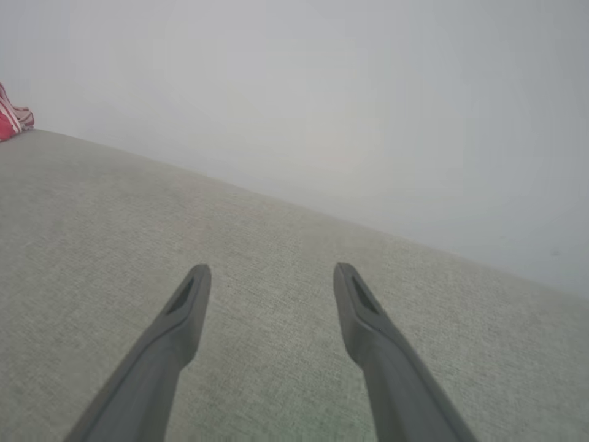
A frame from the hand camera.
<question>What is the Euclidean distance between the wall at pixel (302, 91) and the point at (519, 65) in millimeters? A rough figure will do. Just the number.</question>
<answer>224</answer>
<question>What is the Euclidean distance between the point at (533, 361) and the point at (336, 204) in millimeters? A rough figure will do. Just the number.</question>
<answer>296</answer>
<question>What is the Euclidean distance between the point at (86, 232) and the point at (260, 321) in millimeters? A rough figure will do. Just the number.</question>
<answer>166</answer>
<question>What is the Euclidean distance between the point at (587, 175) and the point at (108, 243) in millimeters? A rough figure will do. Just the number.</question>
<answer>480</answer>
